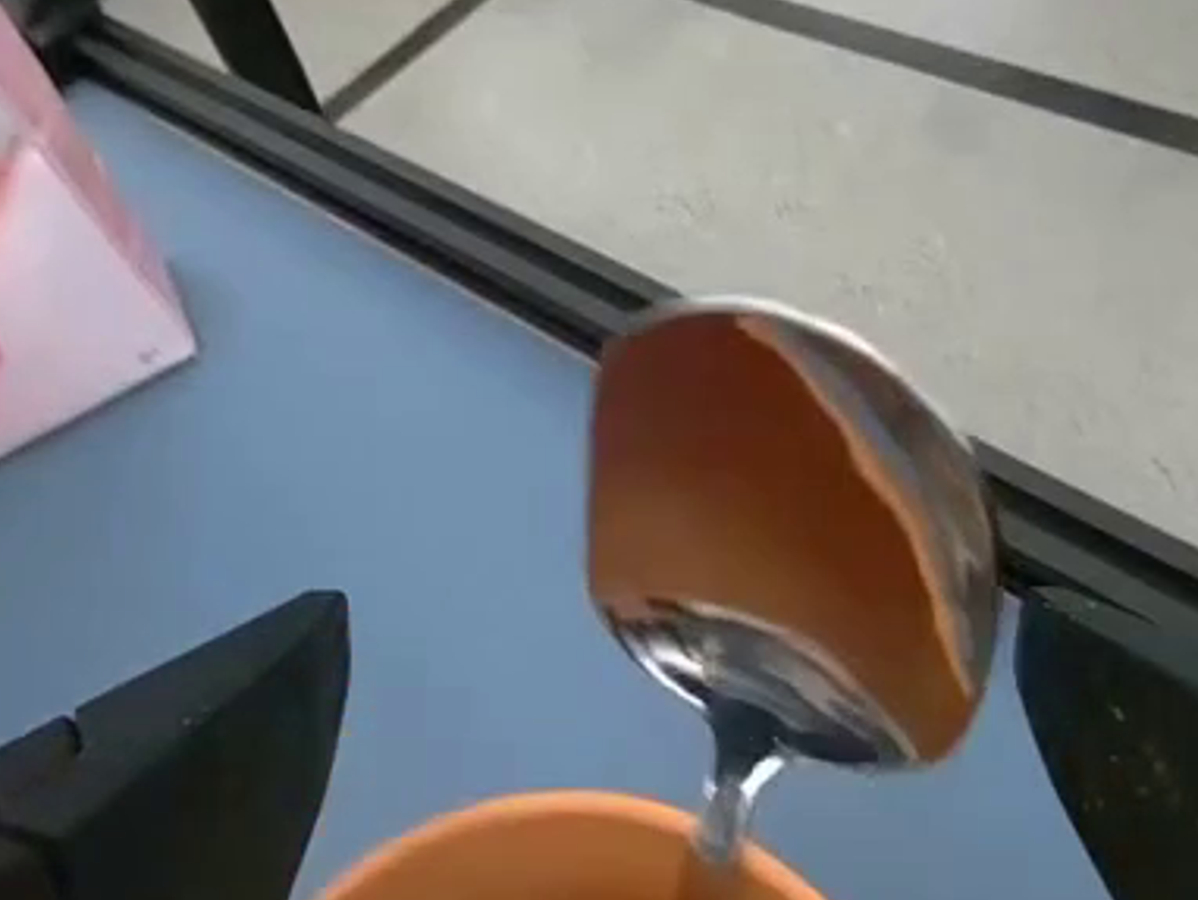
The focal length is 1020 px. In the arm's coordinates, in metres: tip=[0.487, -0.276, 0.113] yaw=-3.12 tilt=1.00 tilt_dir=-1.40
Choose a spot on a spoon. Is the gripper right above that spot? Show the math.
Spoon: at (782, 575)
Where the gripper would land: (678, 627)
Gap right in the image ≈ 0.012 m
Gap up in the image ≈ -0.005 m, ignoring height (the point only appears above the landing spot because of the viewpoint)
Image right, in the arm's axes = (cos(yaw), sin(yaw)) = (cos(-3.12), sin(-3.12)) = (-1.000, -0.022)
Image up, in the arm's axes = (-sin(yaw), cos(yaw)) = (0.022, -1.000)
Move = gap right × image right + gap up × image up = 0.012 × (-1.000, -0.022) + (-0.005) × (0.022, -1.000) = (-0.012, 0.005) m
Target = tip + move = (0.487, -0.276) + (-0.012, 0.005) = (0.475, -0.271) m
Distance to move = √((-0.012)² + 0.005²) = 0.013 m
Lined up (within 0.02 m)? 0.013 < 0.02, so yes
